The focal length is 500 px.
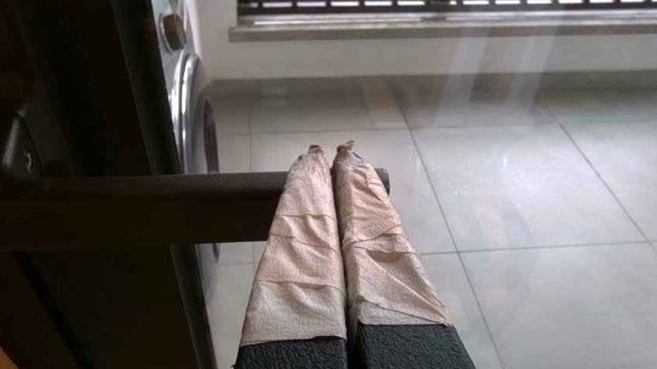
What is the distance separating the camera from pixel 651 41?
2066mm

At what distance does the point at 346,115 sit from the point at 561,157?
0.79m

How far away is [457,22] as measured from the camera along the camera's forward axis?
1943mm

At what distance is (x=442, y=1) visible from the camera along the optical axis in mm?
1991

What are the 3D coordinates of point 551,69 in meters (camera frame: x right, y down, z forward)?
(0.893, -0.464, 2.101)

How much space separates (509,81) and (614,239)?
79.8cm

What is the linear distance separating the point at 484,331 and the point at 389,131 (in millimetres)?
830

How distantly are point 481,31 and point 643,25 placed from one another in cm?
62.7

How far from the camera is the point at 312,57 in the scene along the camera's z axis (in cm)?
195.8

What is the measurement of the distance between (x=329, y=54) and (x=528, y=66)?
80.3 centimetres

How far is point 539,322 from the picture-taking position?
137.4cm

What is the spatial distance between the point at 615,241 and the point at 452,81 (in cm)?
85.9

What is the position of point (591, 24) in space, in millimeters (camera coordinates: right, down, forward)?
(1008, -619, 2019)

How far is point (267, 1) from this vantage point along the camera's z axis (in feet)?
6.47

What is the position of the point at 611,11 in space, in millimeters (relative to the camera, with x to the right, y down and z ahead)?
(1127, -690, 2097)

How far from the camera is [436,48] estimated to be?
198.3 cm

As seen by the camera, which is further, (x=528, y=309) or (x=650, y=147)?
(x=650, y=147)

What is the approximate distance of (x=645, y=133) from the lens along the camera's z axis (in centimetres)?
198.9

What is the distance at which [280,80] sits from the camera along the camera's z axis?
6.647 ft
